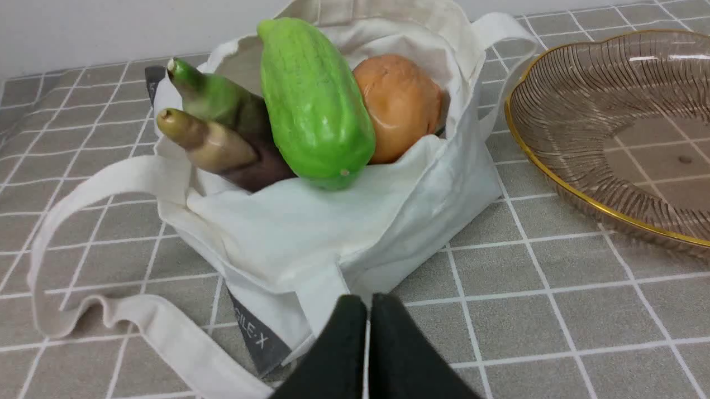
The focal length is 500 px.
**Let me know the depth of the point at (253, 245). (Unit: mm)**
Approximately 244 mm.

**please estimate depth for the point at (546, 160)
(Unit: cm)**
Approximately 33.3 cm.

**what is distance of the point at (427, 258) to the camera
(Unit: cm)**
Looks like 29.3 cm.

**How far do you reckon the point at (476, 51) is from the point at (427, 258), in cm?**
Around 12.4 cm, point to point.

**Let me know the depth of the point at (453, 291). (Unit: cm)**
The point at (453, 291) sits about 28.9 cm away.

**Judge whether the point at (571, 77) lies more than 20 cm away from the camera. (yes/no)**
Yes

